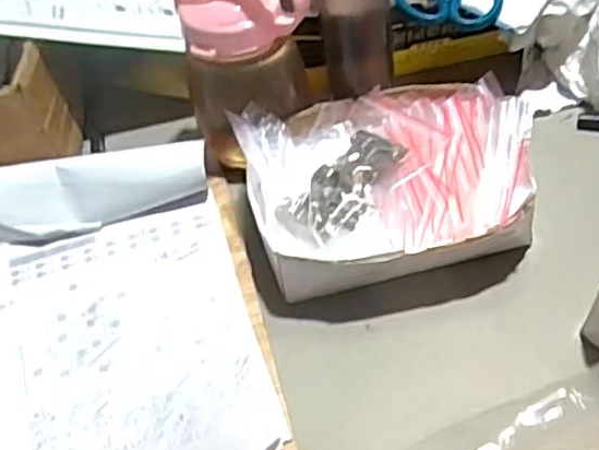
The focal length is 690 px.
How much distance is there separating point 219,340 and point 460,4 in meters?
0.39

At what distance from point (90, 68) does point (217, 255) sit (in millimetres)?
271

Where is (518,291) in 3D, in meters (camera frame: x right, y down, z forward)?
(0.190, 0.057, 0.577)

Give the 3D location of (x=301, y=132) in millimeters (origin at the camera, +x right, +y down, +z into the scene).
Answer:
(4, -86, 671)

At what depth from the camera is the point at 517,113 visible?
0.58 meters

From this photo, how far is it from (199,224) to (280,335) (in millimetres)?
144

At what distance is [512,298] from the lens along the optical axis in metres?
0.57

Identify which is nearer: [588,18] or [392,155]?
[392,155]

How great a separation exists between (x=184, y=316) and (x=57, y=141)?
8.66 inches

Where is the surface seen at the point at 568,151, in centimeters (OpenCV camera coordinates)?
(27.1, -7.6, 67.2)

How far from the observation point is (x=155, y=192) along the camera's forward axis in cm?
66.4

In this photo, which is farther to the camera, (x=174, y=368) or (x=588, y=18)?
(x=588, y=18)

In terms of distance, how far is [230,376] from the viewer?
54.9cm

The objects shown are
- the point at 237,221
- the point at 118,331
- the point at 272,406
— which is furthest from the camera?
the point at 237,221

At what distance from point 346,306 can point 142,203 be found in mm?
213

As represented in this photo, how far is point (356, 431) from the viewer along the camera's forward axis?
1.673ft

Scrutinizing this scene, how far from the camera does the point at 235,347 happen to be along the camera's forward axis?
0.56 m

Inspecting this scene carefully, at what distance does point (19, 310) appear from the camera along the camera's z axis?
607 millimetres

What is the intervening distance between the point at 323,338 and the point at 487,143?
21.4 cm

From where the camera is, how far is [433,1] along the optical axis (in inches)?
27.56

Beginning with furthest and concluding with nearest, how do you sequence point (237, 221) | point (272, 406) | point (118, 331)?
1. point (237, 221)
2. point (118, 331)
3. point (272, 406)

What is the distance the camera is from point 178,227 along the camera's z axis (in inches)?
25.84
